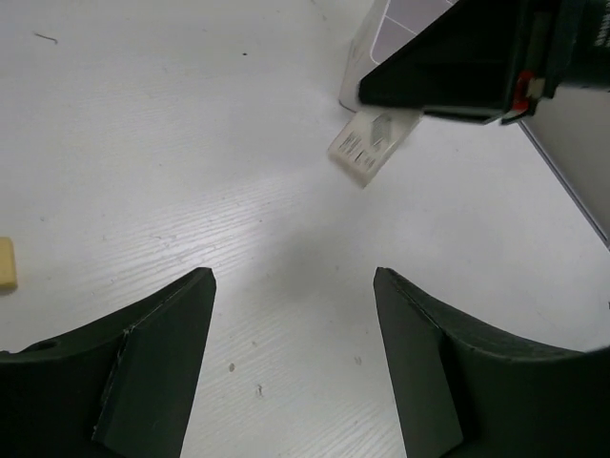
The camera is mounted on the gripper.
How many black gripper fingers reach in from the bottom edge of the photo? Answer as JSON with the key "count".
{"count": 2}
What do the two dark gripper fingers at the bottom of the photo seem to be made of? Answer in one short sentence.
They seem to be made of black plastic or rubber.
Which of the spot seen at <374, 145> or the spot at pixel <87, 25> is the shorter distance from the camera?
spot seen at <374, 145>
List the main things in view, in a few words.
Black gripper fingers, another dark gripper, small pale block, yellowish block, white box-like object, pale surface
